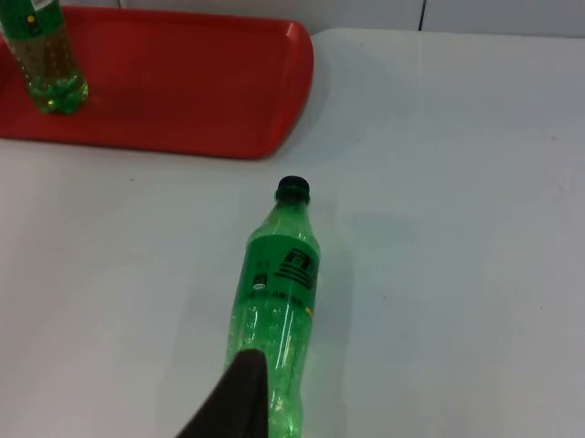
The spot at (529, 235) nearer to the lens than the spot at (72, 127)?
Yes
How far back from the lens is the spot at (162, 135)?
591mm
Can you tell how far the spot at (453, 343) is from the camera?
433mm
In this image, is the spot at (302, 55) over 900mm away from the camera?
No
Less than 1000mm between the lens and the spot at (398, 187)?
Yes
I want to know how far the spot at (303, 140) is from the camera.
590mm
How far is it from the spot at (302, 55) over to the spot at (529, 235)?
341mm
